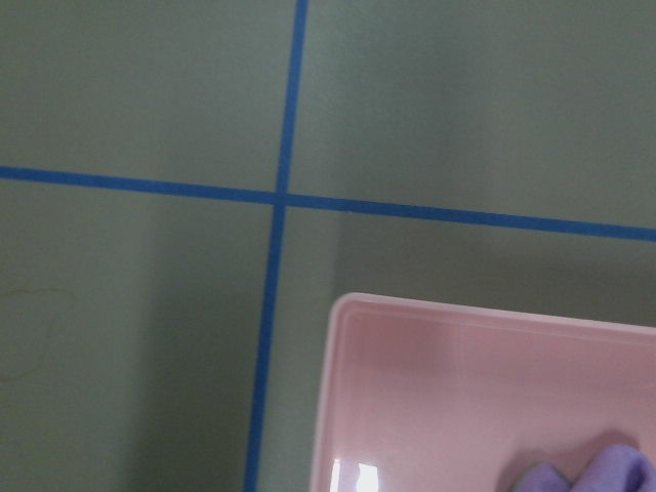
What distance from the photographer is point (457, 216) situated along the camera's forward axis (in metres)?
0.382

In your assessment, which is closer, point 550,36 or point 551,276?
point 551,276

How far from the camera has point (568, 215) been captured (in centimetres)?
38.2

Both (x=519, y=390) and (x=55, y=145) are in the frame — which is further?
(x=55, y=145)

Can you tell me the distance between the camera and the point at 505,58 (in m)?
0.398

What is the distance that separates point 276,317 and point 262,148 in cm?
13.8

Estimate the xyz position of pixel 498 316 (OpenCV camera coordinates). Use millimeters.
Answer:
(97, 41, 270)

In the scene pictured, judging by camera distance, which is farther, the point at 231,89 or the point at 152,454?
the point at 231,89

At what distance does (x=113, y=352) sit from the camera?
37.1cm

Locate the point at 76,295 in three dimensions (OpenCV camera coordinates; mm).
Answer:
(-201, 41, 377)

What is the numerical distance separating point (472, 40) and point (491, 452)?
0.332 meters

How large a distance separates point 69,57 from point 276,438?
357 mm

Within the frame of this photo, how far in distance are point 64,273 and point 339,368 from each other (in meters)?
0.232

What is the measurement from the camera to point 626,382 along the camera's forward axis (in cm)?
36.1

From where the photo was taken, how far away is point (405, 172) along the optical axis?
15.22 inches

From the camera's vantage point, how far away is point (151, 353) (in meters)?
0.371

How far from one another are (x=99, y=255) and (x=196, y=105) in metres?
0.146

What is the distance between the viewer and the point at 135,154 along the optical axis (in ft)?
1.280

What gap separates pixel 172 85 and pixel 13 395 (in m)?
0.277

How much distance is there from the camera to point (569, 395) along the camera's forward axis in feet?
1.184

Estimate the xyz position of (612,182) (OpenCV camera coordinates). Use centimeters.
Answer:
(23.0, -5.0, 38.5)
